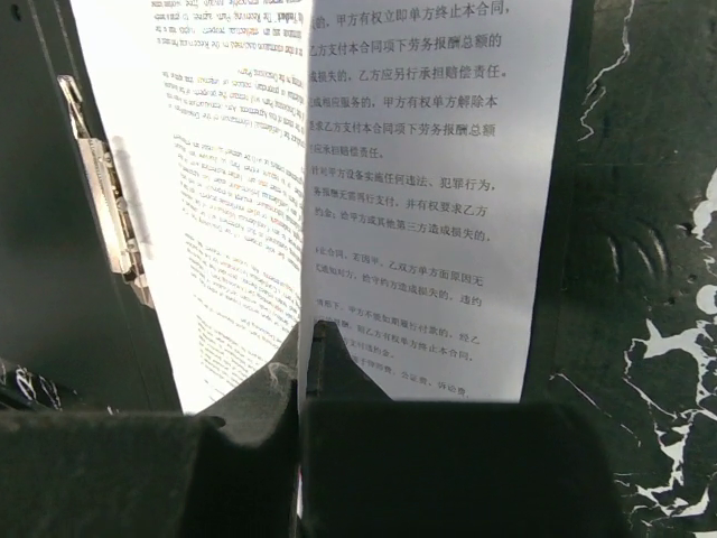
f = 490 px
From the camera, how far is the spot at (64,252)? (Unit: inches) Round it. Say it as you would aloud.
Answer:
twelve inches
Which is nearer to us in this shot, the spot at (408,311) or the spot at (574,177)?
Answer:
the spot at (574,177)
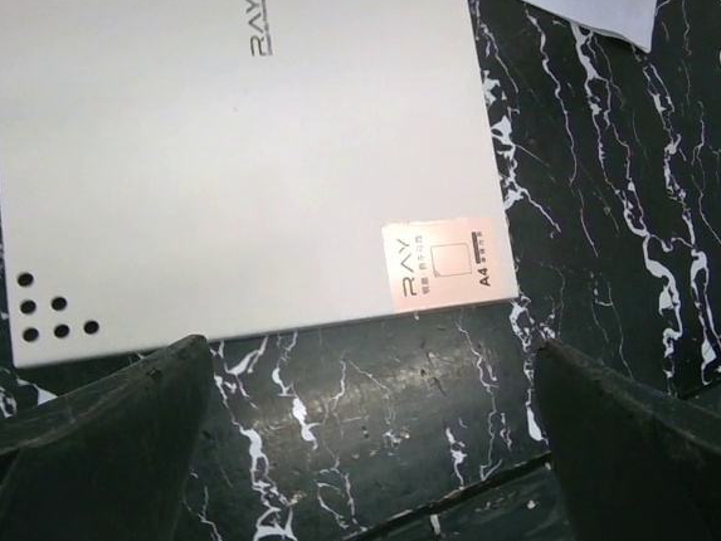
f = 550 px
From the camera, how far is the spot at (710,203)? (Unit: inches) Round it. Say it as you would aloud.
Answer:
eighteen inches
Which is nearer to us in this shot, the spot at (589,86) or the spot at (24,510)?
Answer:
the spot at (24,510)
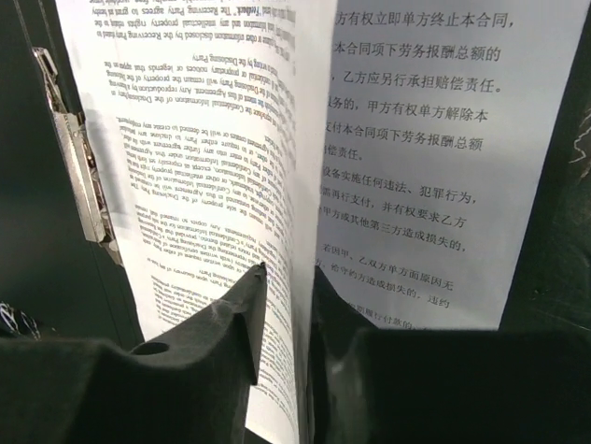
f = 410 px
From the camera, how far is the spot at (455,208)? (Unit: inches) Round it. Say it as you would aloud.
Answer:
six inches
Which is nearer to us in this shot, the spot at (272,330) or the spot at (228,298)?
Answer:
the spot at (228,298)
